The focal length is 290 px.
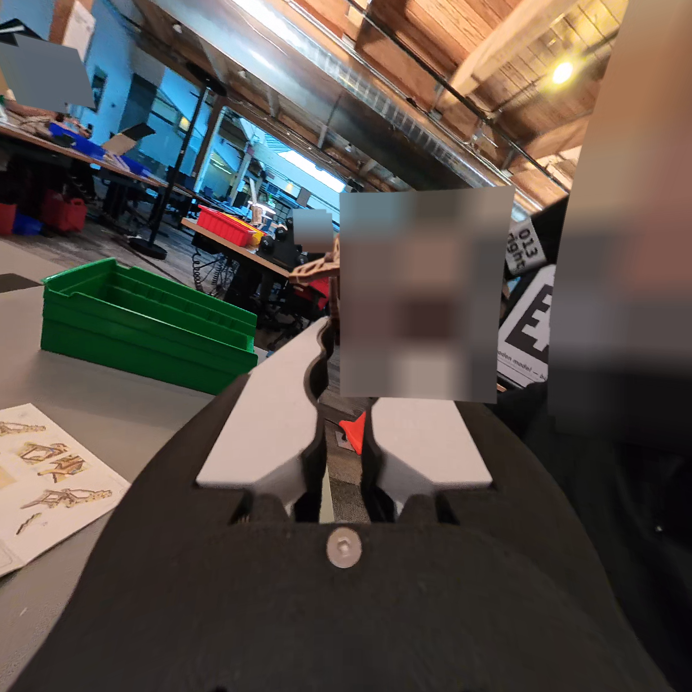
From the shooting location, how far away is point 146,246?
323.6 cm

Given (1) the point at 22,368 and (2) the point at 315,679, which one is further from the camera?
(1) the point at 22,368

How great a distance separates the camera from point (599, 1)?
2.101 meters

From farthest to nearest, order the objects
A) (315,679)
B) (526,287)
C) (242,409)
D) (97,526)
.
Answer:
1. (526,287)
2. (97,526)
3. (242,409)
4. (315,679)

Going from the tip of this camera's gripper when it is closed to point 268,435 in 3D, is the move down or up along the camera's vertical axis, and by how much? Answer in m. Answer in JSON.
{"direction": "down", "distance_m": 0.038}

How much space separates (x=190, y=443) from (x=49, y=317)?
1.535ft

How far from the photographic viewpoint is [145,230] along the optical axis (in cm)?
410.9

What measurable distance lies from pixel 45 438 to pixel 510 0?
3974 mm

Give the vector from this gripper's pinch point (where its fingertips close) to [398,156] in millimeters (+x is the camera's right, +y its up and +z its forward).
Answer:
(715, 2545, 3781)

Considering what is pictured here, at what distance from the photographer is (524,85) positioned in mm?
3027

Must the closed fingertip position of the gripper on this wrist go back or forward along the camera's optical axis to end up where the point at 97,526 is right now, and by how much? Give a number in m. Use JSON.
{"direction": "forward", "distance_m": 0.102}

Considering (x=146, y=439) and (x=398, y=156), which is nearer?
(x=146, y=439)

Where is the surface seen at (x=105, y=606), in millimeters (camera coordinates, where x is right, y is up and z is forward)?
(-38, -41, 46)

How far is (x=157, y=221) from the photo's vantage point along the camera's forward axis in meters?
3.285

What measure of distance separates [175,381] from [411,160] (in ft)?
14.774

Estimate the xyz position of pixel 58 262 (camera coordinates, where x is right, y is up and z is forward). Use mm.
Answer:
(-2068, 602, 2087)

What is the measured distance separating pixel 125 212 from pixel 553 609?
524.8 centimetres

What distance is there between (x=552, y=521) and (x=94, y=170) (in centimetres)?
385.4

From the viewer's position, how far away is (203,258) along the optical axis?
4258mm

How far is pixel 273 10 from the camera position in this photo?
2796mm

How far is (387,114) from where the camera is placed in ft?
10.824

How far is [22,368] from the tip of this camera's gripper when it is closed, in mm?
449

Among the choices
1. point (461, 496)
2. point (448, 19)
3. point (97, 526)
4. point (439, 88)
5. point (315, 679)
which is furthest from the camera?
point (439, 88)

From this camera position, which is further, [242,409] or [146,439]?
[146,439]

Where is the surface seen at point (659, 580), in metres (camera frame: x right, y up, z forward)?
(0.231, -0.173, 0.214)

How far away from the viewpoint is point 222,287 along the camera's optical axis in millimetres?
3276

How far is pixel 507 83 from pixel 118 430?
4457mm
